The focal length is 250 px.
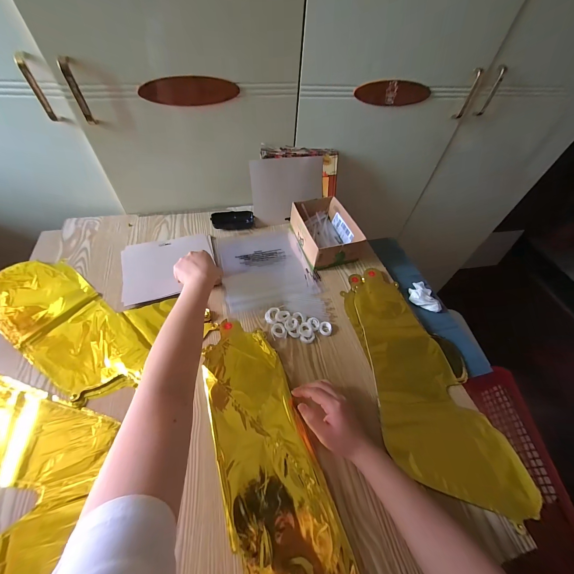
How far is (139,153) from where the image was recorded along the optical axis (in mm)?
595

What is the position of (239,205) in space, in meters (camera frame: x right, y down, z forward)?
(-0.139, -0.240, 0.736)

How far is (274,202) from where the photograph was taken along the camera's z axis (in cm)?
68.1

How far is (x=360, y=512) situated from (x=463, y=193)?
1.228 m

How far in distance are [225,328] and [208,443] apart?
0.195 m

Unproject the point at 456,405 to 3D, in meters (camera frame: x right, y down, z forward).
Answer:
(0.293, 0.204, 0.432)

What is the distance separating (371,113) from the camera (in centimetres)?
77.3

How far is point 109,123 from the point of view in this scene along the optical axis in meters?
0.531

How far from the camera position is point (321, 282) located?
58.5 cm

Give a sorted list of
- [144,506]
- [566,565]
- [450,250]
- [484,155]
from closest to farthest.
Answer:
[144,506] < [566,565] < [484,155] < [450,250]

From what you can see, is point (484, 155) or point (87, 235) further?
point (484, 155)

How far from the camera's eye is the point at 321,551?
0.311 metres

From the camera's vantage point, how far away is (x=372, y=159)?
0.858 metres

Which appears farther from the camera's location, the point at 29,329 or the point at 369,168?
the point at 369,168

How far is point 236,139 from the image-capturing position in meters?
0.633

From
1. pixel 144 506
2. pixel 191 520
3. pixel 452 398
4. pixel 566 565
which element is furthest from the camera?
pixel 566 565

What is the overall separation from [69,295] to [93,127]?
35.2 centimetres

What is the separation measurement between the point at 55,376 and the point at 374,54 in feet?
3.639

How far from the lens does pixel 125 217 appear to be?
66.6 cm

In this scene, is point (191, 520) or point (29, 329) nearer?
point (191, 520)

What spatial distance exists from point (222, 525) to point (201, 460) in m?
0.079

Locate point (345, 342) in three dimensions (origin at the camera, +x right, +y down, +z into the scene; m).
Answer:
(0.116, 0.109, 0.494)

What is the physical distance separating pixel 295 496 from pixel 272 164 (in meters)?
0.671
